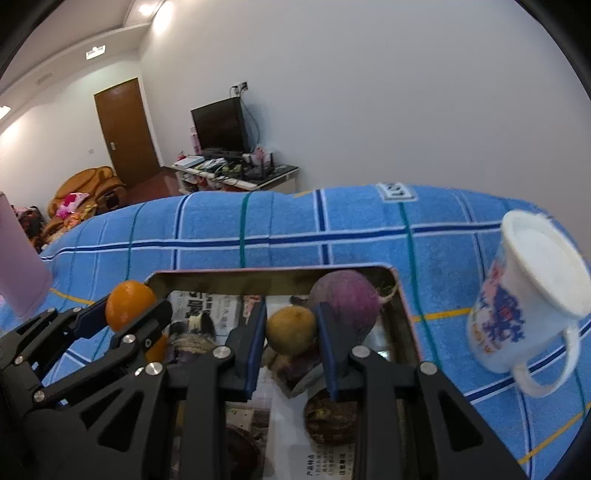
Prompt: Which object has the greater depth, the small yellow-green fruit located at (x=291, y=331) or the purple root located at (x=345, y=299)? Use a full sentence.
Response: Comparing the small yellow-green fruit located at (x=291, y=331) with the purple root located at (x=345, y=299), the object at greater depth is the purple root.

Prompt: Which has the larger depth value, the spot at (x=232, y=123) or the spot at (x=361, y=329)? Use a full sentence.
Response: Between the spot at (x=232, y=123) and the spot at (x=361, y=329), the object deeper in the scene is the spot at (x=232, y=123).

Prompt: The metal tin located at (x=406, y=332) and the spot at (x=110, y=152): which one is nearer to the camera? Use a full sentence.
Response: From the camera's viewpoint, the closer of the metal tin located at (x=406, y=332) and the spot at (x=110, y=152) is the metal tin located at (x=406, y=332).

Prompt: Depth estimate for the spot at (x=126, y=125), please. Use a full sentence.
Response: The camera depth at the spot at (x=126, y=125) is 286 centimetres.

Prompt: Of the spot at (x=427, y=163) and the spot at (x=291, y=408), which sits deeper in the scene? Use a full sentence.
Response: Between the spot at (x=427, y=163) and the spot at (x=291, y=408), the more distant from the lens is the spot at (x=427, y=163).

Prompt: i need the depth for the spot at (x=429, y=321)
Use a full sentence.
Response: From the lens, the spot at (x=429, y=321) is about 16 centimetres away.

